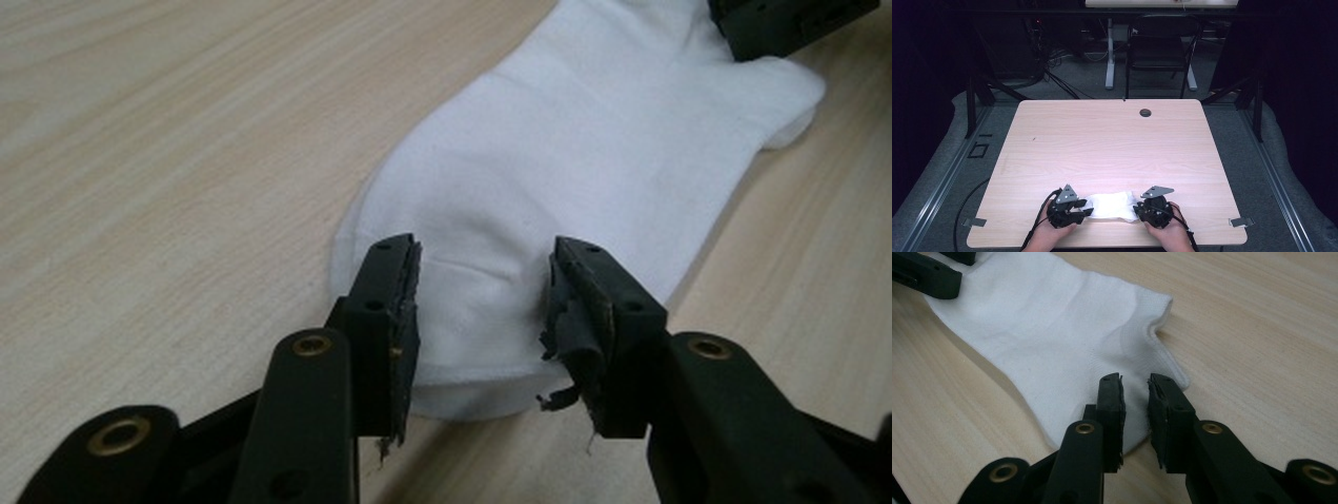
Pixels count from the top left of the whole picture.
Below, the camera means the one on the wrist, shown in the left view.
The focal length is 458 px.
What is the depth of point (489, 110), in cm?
13.4
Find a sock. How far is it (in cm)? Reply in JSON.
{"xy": [589, 137], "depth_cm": 14.1}
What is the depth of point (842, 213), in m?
0.148
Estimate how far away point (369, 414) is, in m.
0.072
